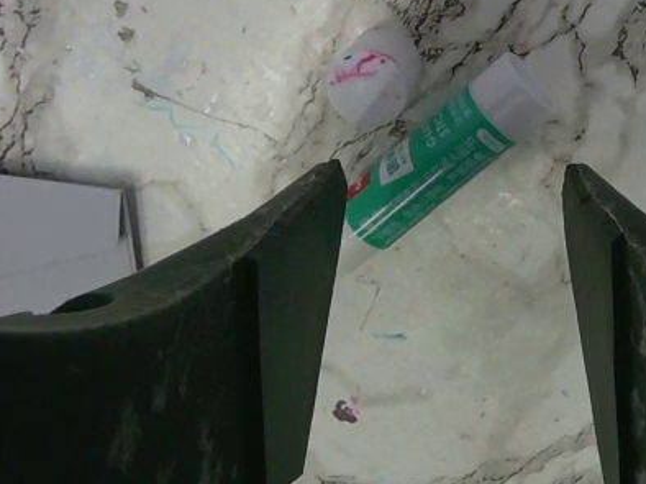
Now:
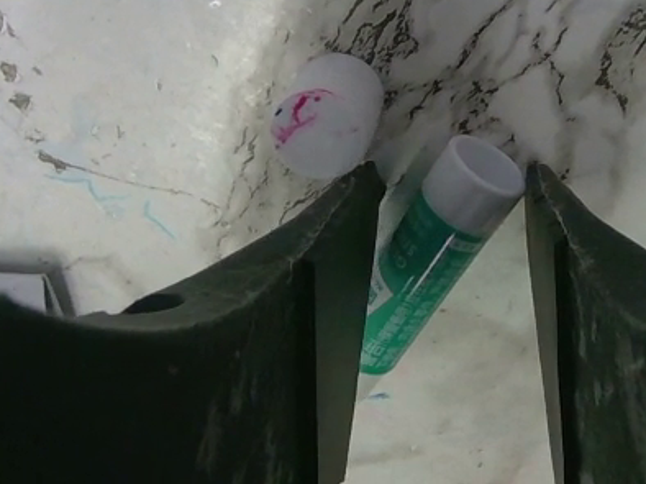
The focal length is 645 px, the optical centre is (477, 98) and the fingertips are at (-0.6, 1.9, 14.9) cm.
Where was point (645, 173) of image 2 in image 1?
out of view
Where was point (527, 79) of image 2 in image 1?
[554, 46]
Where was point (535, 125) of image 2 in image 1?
[558, 87]
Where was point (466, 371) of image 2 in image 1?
[478, 318]
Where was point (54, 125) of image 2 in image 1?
[150, 58]
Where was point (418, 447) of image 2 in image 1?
[428, 391]
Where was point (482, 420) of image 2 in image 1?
[489, 369]
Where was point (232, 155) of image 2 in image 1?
[296, 95]
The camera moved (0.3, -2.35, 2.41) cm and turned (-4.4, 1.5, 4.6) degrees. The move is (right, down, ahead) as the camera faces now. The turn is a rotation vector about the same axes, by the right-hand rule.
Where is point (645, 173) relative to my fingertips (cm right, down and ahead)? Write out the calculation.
Match in image 1: out of view, so can't triangulate
Depth by eye ≈ 15.1 cm
Right of the camera = (x − centre x) × depth / focal length = (645 − 477) × 15.1 / 645 = 3.9 cm
Down from the camera = (y − centre y) × depth / focal length = (173 − 98) × 15.1 / 645 = 1.8 cm
From the fingertips = (right, down, depth) − fingertips = (3.9, 1.8, 15.1) − (-0.6, 1.9, 14.9) = (4.5, -0.1, 0.2) cm
Between the fingers? maybe
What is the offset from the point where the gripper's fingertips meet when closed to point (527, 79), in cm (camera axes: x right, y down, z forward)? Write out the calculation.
Match in image 1: (554, 46)
Lens distortion: small
Corrected for the turn = (554, 46) rotated by (4.4, -1.5, -4.6) degrees = (531, -9)
Disparity in y = -9 − 79 = -88 px
Pixels from centre = -9 − 98 = -107 px
Depth = (focal length × move down − pixels from centre × move ahead) / disparity = (645 × (-2.35) − (-107) × 2.41) / (-88) = (-1515.75 − (-257.87)) / (-88) = -1257.88 / (-88) = 14.3 cm
Right of the camera = (x − centre x) × depth / focal length = (527 − 477) × 14.3 / 645 = 1.1 cm
Down from the camera = (y − centre y) × depth / focal length = (79 − 98) × 14.3 / 645 = -0.4 cm
From the fingertips = (right, down, depth) − fingertips = (1.1, -0.4, 14.3) − (-0.6, 1.9, 14.9) = (1.7, -2.3, -0.6) cm
Between the fingers? no
